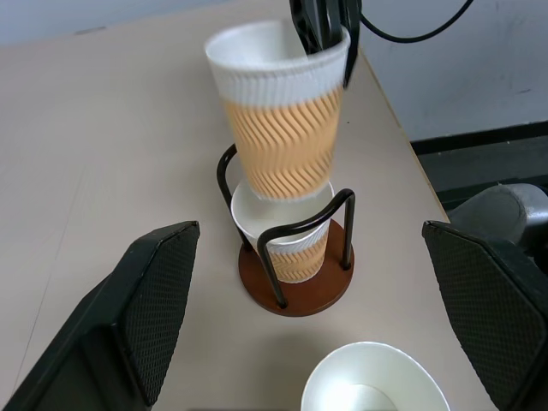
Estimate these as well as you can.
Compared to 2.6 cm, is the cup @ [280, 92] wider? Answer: yes
